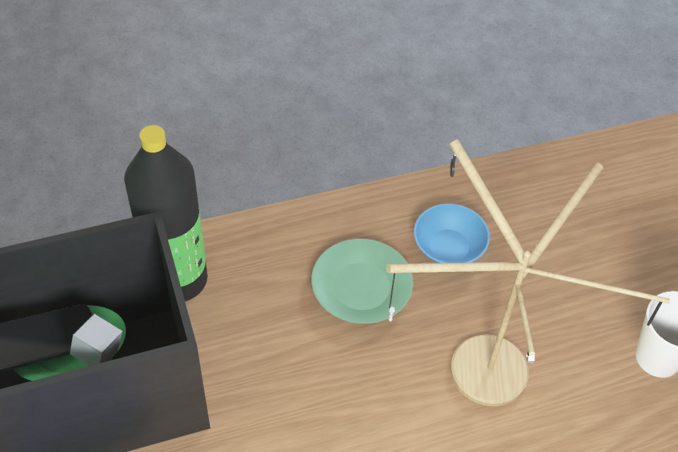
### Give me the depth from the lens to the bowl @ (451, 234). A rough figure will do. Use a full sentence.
The distance between the lens and the bowl @ (451, 234) is 150 cm.

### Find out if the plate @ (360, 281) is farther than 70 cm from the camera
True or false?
true

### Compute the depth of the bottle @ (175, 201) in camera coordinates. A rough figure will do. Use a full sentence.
From the lens, the bottle @ (175, 201) is about 124 cm away.

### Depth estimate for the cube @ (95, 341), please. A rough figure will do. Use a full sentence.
The camera sees the cube @ (95, 341) at a depth of 116 cm.

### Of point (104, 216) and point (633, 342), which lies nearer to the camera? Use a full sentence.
Point (104, 216) and point (633, 342) differ in depth, and the closer of them is point (633, 342).

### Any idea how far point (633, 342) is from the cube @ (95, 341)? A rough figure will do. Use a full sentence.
A string stretched from point (633, 342) to the cube @ (95, 341) would measure 74 cm.

